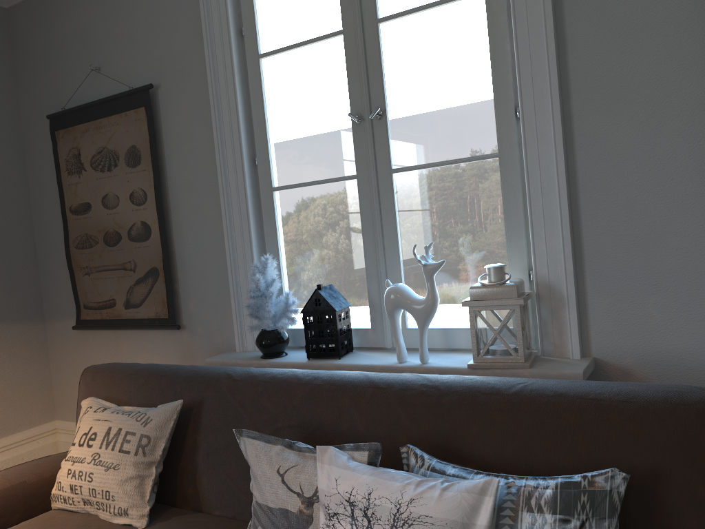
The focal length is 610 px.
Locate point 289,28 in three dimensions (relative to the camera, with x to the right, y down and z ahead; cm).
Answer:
(-26, -94, 248)

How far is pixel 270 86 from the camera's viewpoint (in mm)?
2549

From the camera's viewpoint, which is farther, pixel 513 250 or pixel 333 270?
pixel 333 270

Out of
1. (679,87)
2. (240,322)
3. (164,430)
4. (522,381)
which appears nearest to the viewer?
(522,381)

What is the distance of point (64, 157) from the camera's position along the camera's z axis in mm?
3140

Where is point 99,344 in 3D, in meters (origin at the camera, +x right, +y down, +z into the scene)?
(-1.33, 0.44, 3.20)

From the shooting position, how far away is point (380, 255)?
7.66 feet

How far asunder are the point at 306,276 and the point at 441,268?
61 centimetres

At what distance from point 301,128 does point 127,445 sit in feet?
4.44

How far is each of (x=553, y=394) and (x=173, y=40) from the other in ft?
7.36

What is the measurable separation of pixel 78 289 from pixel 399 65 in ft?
6.79

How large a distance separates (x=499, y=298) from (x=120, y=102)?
6.68 feet

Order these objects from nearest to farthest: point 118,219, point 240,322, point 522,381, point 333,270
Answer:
point 522,381 → point 333,270 → point 240,322 → point 118,219

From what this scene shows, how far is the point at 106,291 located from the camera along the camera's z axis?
10.1 ft

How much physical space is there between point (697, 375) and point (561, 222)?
595mm

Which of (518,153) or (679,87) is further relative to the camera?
(518,153)

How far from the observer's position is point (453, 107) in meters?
2.15

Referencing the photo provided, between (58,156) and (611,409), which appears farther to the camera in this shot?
(58,156)

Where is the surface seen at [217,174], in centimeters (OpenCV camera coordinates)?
(-59, -38, 268)

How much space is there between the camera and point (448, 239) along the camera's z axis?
7.24 ft

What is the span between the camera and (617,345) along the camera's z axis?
1904 mm

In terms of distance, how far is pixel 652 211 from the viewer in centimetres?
182

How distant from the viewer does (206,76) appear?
2664 mm
